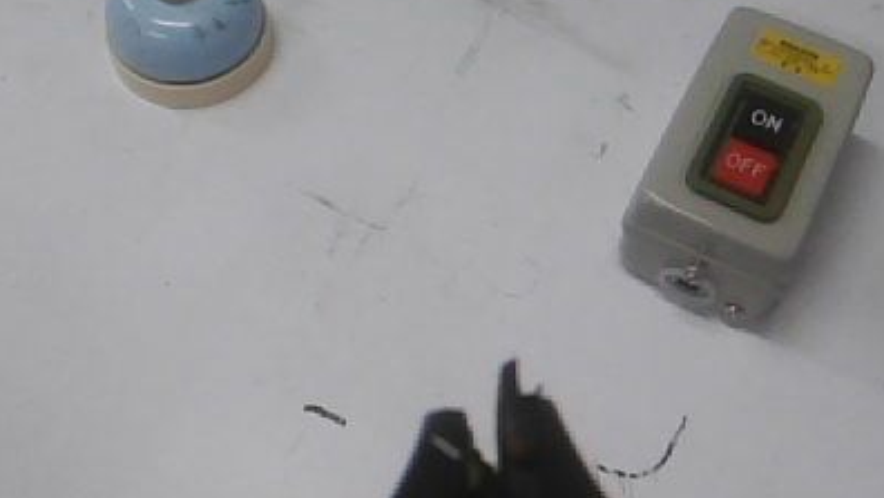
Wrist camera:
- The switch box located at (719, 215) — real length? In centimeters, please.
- 10.6 centimeters
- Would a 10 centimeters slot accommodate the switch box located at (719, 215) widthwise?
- Yes
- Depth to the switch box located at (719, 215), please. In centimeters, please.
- 35.3 centimeters
